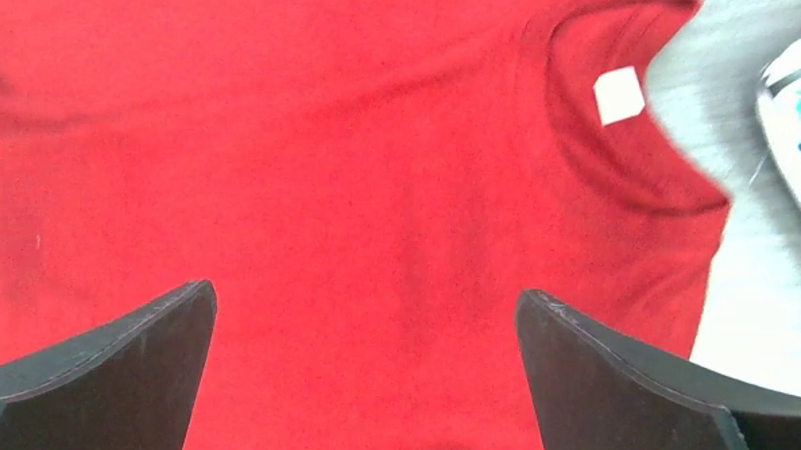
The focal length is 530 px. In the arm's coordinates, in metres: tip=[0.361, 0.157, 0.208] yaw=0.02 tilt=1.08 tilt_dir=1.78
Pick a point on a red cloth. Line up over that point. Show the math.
Red cloth: at (329, 116)
Spot straight below the gripper: (470, 318)
Gap right in the picture ≈ -0.094 m
Gap up in the picture ≈ 0.141 m
Picture right, in the arm's axes = (cos(yaw), sin(yaw)) = (cos(0.02), sin(0.02)) = (1.000, 0.020)
Picture up, in the arm's axes = (-sin(yaw), cos(yaw)) = (-0.020, 1.000)
Move = gap right × picture right + gap up × picture up = -0.094 × (1.000, 0.020) + 0.141 × (-0.020, 1.000) = (-0.097, 0.139) m
Goal = tip + move = (0.361, 0.157) + (-0.097, 0.139) = (0.264, 0.296) m
Distance to move = √((-0.097)² + 0.139²) = 0.169 m
Already lined up (within 0.02 m)? 0.169 ≥ 0.02, so no
